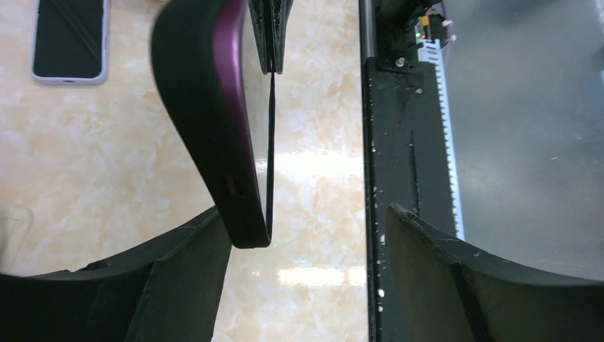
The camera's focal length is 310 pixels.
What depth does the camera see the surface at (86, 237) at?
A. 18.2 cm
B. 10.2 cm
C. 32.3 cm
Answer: C
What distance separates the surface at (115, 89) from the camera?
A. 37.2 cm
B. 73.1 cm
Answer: A
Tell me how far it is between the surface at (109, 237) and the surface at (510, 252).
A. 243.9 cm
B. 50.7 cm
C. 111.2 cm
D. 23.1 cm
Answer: B
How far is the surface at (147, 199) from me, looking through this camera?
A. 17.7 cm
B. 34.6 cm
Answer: B
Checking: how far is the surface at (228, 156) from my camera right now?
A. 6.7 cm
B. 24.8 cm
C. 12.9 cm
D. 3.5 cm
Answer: A
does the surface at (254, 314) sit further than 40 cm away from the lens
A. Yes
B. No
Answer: B
